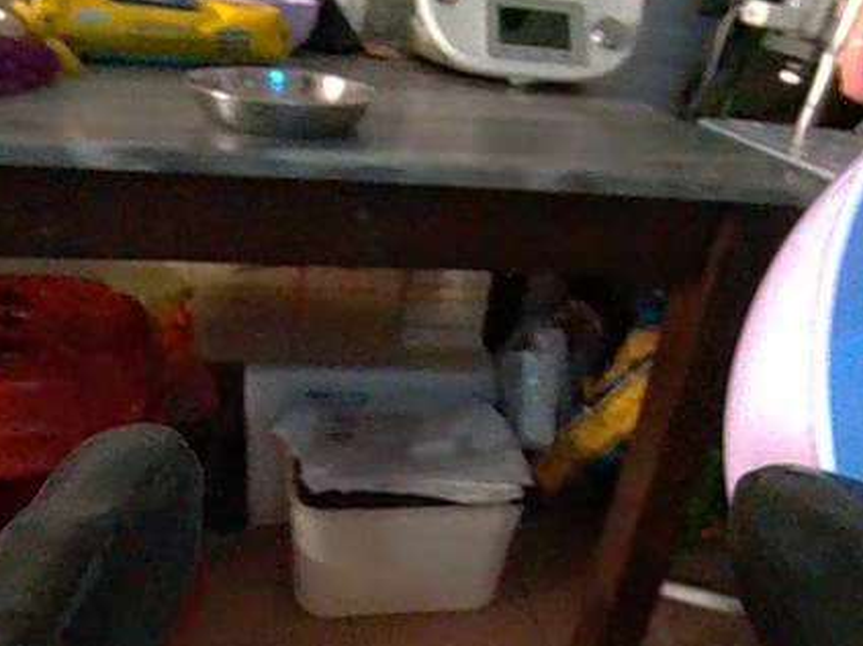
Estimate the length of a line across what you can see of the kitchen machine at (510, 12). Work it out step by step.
Physical span ≈ 27.9 cm
Edges: (412, 12), (643, 12)
Span in pixels = 643 - 412 = 231 px
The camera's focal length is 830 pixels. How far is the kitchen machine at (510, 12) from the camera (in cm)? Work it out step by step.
Distance from the camera = focal length × physical span / span in pixels = 830 × 27.9 / 231 = 100.2 cm
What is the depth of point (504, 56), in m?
0.954
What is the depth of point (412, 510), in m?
1.061
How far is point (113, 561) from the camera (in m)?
0.074
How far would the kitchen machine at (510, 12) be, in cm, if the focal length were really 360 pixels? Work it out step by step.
Distance from the camera = focal length × physical span / span in pixels = 360 × 27.9 / 231 = 43.5 cm
